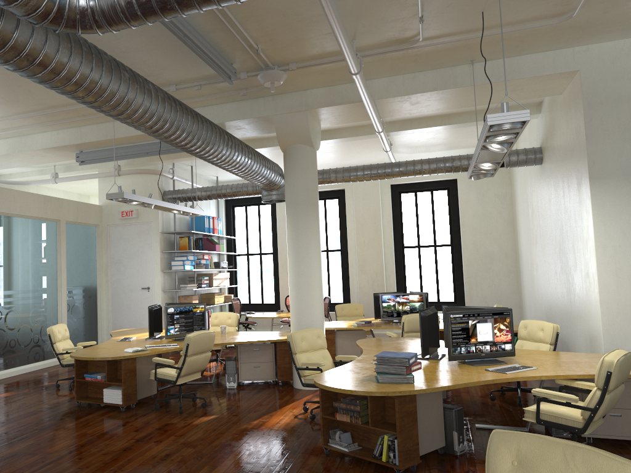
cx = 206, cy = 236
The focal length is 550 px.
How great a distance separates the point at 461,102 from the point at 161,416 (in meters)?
6.10

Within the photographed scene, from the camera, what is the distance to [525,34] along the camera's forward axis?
6381 millimetres

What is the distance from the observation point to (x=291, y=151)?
8430mm

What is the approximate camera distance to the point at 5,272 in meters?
10.2

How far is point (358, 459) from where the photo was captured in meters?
5.06

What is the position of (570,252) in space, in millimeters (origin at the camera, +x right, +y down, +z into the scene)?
(5197, 233, 7790)

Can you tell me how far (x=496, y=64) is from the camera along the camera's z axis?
713 cm

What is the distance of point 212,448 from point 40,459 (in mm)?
1694

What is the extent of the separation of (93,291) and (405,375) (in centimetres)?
911

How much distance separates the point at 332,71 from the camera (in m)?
7.36

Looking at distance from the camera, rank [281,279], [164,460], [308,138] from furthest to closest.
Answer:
[281,279]
[308,138]
[164,460]

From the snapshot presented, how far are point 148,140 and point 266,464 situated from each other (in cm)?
610

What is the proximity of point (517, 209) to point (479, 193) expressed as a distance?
1107mm

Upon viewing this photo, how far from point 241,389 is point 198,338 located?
5.80 ft

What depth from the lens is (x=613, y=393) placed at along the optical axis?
14.5 ft

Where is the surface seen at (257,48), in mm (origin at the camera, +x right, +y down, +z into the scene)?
(597, -2208, 6409)

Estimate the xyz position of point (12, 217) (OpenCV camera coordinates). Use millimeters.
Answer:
(-3710, -360, 10465)

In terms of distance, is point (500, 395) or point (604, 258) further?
point (500, 395)

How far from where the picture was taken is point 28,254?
10.8 meters

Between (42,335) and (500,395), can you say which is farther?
(42,335)

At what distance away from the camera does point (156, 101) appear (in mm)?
5591

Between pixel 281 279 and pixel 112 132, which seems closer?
pixel 112 132

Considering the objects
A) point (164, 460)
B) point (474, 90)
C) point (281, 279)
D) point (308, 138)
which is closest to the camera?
point (164, 460)
